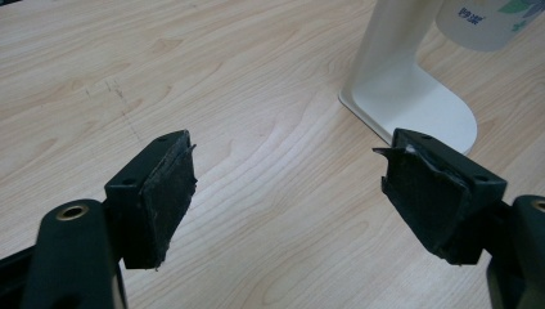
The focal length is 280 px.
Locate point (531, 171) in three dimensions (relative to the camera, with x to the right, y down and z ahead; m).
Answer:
(0.247, 0.016, 0.265)

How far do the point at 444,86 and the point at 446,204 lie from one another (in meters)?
0.278

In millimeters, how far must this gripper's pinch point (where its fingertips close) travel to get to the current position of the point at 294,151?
156

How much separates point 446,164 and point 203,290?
0.596ft

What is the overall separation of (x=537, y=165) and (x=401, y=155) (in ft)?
0.896

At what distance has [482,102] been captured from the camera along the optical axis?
308 mm

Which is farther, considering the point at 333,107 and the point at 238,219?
the point at 333,107

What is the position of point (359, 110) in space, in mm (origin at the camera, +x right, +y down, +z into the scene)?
(88, -45, 282)

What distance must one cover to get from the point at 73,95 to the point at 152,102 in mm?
81

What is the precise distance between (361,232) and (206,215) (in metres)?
0.127

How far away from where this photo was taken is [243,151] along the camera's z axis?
0.260 m

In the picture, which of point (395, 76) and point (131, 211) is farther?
point (395, 76)

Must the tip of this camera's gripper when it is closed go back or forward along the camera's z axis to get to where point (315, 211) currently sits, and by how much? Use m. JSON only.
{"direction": "forward", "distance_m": 0.126}

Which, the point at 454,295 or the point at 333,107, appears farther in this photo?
the point at 333,107

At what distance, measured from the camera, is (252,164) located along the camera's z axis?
0.254 m

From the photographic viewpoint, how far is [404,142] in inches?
3.82

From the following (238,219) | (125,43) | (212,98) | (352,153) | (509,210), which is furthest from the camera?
(125,43)

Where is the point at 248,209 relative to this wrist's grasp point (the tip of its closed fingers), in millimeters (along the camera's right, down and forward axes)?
(-25, 50, 124)

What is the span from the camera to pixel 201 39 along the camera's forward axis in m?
0.338

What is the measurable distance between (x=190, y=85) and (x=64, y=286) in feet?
0.893

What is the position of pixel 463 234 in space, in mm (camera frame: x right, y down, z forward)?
(51, 21, 74)

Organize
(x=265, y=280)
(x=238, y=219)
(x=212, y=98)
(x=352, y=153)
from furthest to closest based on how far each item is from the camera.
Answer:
(x=212, y=98) > (x=352, y=153) > (x=238, y=219) > (x=265, y=280)

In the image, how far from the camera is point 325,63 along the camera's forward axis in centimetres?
32.8

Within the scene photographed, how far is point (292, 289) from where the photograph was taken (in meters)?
0.202

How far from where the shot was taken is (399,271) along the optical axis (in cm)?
21.3

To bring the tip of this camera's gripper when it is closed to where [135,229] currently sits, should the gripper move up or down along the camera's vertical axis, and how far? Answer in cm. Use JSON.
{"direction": "down", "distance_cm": 2.5}

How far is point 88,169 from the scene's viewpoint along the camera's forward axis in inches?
9.56
